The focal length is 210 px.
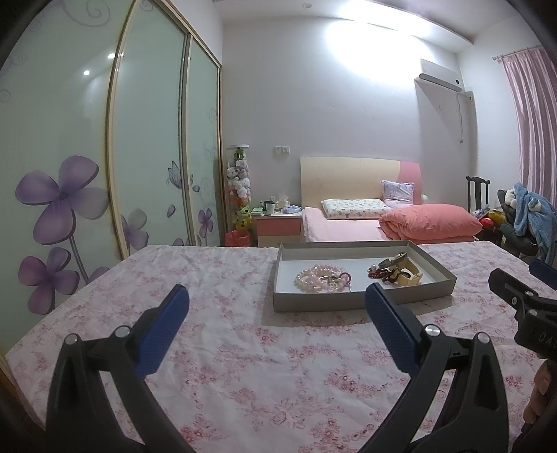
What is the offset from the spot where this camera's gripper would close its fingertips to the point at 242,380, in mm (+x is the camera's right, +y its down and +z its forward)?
(-38, 129, 54)

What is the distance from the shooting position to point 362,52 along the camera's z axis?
72.63 inches

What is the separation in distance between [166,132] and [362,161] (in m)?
1.94

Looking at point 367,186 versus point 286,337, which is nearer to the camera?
point 286,337

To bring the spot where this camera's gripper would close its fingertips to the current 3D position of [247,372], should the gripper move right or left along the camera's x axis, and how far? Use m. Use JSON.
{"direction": "left", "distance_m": 0.034}

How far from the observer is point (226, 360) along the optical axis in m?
0.21

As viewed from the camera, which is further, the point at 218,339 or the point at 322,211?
the point at 322,211

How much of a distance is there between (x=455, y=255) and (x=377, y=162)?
6.598 ft

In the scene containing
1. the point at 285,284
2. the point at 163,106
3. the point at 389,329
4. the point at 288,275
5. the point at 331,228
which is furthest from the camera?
the point at 331,228

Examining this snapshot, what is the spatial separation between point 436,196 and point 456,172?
528mm

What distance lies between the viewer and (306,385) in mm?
176

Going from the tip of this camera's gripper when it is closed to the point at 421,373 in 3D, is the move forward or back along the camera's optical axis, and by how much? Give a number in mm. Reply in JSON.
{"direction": "back", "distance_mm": 87}

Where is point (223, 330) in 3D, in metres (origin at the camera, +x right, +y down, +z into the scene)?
(-0.075, 0.142, 0.262)

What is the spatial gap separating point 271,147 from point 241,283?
211.8cm

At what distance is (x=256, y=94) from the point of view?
2.10 meters

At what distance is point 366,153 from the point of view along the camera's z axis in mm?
2198

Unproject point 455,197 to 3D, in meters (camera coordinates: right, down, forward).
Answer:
(2.467, -0.410, 2.205)

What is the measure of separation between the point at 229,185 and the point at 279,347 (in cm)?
210.7

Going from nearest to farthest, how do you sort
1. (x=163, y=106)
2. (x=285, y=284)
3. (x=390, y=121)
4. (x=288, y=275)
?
(x=285, y=284) → (x=288, y=275) → (x=163, y=106) → (x=390, y=121)

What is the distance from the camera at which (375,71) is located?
1906 millimetres

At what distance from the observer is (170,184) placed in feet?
4.38

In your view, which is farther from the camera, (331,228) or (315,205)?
(315,205)

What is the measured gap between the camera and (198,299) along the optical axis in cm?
33.4

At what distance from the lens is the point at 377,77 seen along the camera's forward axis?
1.93 meters

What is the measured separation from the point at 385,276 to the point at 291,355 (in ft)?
0.82

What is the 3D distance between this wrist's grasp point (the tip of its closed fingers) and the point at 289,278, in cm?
27.7

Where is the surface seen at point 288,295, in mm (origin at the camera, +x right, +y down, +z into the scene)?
(15, 96, 293)
